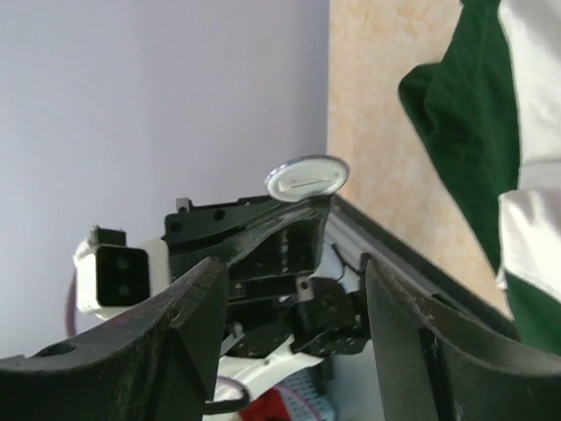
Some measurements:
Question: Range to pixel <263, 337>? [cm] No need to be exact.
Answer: 41 centimetres

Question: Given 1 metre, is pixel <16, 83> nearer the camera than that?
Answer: yes

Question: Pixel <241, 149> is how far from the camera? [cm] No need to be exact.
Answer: 73 centimetres

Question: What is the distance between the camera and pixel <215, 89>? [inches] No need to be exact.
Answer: 27 inches

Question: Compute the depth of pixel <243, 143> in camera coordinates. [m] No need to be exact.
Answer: 0.72 metres

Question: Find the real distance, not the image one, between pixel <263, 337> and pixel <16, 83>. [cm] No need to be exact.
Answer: 49 centimetres

